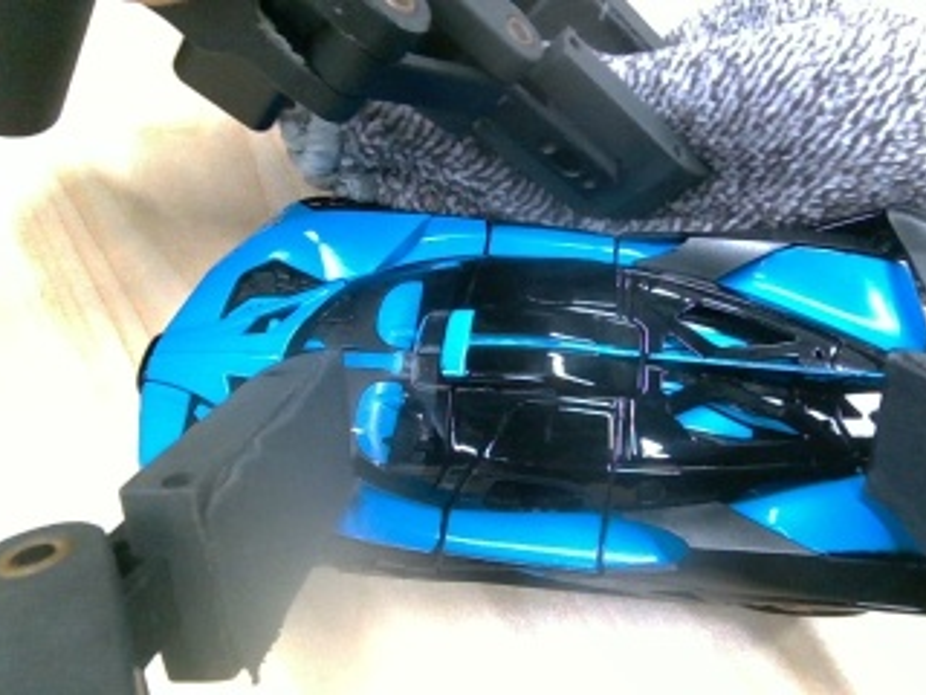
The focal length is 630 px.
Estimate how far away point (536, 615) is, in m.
0.11
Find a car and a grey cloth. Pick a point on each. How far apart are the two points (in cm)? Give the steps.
Car: at (617, 383), depth ≈ 9.4 cm
Grey cloth: at (834, 108), depth ≈ 10.9 cm
Gap in the image plane ≈ 6.2 cm
Depth gap = 10.9 - 9.4 = 1.5 cm
Distance = √(gap in the image plane² + depth gap²) = √(6.2² + 1.5²) = 6.4 cm
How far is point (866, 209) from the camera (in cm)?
11.4
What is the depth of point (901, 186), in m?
0.11
